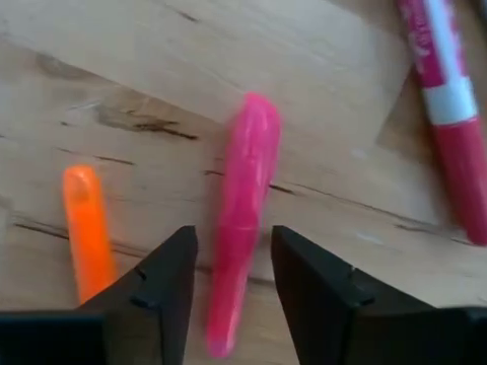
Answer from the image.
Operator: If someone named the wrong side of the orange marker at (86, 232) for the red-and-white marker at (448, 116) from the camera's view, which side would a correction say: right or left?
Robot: Right
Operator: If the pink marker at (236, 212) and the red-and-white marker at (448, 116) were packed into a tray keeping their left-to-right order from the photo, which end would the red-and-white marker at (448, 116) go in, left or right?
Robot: Right
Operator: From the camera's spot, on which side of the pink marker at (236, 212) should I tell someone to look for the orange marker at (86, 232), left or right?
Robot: Left
